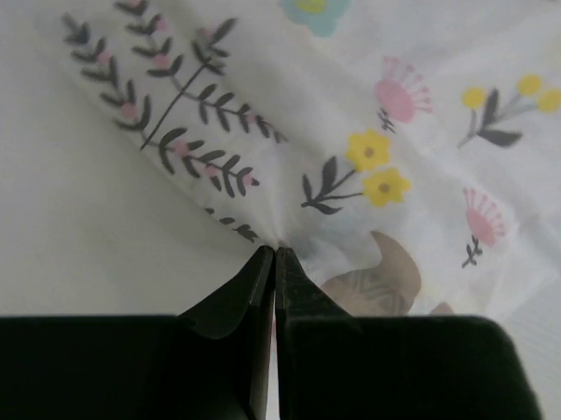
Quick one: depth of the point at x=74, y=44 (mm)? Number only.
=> 132
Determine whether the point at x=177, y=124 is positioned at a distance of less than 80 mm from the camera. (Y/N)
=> N
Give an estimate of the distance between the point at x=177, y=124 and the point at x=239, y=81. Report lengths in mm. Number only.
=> 28
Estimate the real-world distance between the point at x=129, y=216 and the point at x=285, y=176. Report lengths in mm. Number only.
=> 67
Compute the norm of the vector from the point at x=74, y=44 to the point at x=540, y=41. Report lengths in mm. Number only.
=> 161
